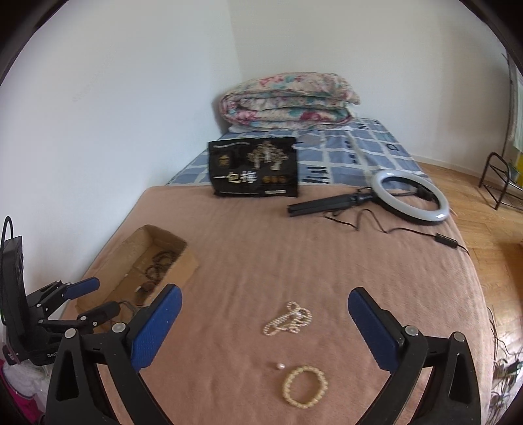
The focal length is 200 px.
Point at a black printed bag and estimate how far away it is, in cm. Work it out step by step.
Position in the image: (254, 168)
Endpoints: (252, 138), (254, 197)
Apparent size = sqrt((254 - 252)**2 + (197 - 138)**2) = 59 px
True size ~ 15.2 cm
Distance from the camera = focal length * true size / apparent size = 200 * 15.2 / 59 = 51.5 cm
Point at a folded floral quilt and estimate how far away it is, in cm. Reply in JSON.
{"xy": [288, 97], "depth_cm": 88.5}
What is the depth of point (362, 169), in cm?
61.5
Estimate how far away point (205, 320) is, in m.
0.295
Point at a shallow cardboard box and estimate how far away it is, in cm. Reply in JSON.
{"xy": [183, 261], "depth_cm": 33.3}
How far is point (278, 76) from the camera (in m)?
0.838
